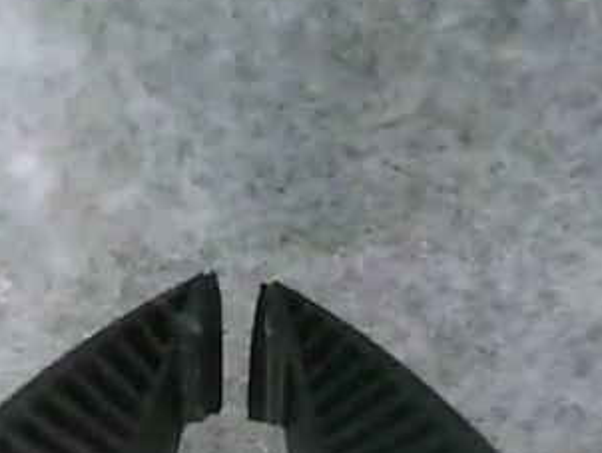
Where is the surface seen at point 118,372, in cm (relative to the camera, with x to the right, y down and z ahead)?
(-2.2, 1.8, 11.0)

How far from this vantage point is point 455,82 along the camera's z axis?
0.413 feet

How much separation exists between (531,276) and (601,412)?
3.0 centimetres

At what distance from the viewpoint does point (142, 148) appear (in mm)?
131

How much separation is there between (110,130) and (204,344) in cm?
3.5

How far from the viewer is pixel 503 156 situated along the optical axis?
0.431 ft

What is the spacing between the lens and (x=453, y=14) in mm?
121

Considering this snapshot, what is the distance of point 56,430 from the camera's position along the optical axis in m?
0.100

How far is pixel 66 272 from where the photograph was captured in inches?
5.55

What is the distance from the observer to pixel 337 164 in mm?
132

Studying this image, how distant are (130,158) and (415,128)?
4.2 cm

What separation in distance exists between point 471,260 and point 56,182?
2.53 inches

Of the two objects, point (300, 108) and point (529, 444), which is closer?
point (300, 108)

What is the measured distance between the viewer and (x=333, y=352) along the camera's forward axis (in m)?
0.115

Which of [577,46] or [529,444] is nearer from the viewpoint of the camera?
[577,46]

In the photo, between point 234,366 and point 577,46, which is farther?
point 234,366

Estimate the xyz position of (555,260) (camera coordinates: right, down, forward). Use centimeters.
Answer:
(3.9, 0.5, 14.0)

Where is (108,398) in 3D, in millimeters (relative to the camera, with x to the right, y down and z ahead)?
(-23, 20, 107)

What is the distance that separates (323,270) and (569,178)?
39 mm

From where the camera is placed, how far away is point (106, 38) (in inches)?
4.85

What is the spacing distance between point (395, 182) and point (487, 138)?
1.5cm
